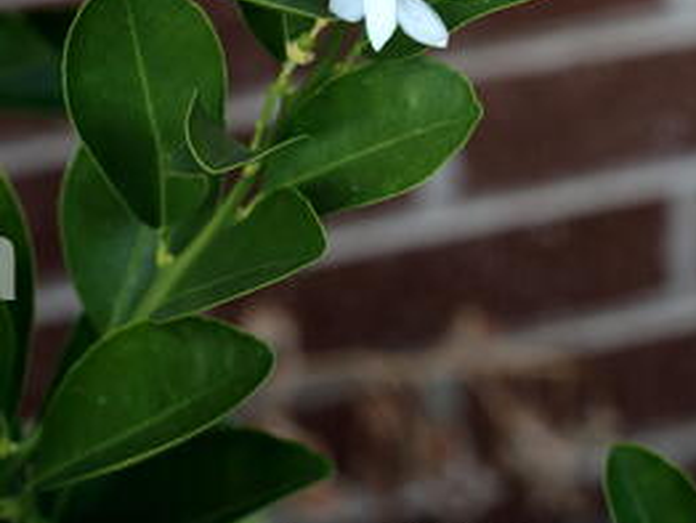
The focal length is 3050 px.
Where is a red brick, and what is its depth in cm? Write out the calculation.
Location: (476, 282)
Edge pixels: (269, 301), (660, 245)
Size in the image = sqrt((660 - 269)^2 + (301 - 245)^2) = 395 px
True size ≈ 16.7 cm
Depth = focal length * true size / size in the image = 3050 * 16.7 / 395 = 128.9 cm
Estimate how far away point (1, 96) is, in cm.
85.9
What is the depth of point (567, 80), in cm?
124.2
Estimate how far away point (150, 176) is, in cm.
59.2
